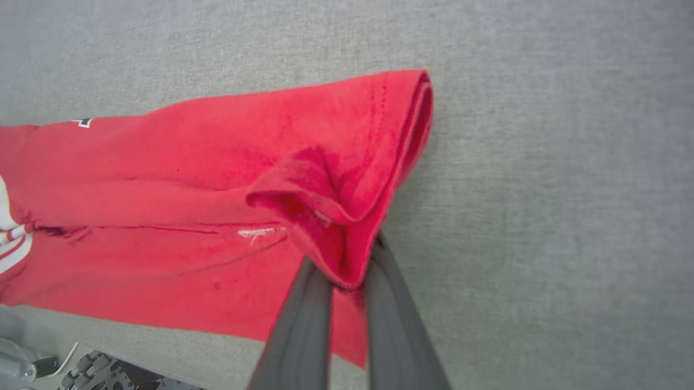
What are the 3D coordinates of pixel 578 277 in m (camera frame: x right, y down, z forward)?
(0.105, 0.038, 0.115)

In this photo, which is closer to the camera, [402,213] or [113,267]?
[402,213]

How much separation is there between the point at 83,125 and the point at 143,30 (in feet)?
0.285

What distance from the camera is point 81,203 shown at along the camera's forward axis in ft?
0.591

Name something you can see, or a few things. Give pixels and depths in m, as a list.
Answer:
- garment (190,189): 0.158 m

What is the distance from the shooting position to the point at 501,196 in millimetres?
125

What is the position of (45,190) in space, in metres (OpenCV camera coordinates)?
(-0.229, -0.001, 0.193)

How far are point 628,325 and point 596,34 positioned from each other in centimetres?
13.6

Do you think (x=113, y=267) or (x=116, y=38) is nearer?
(x=113, y=267)

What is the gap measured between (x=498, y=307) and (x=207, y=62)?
0.223 m

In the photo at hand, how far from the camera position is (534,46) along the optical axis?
0.128m

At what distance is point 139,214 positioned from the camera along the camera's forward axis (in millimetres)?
167

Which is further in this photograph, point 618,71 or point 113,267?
point 113,267

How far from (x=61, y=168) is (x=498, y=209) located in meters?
0.294

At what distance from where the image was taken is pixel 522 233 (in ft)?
0.400

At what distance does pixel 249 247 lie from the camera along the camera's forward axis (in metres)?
0.151

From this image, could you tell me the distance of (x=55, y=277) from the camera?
0.198 metres

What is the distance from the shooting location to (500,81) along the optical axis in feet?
0.427
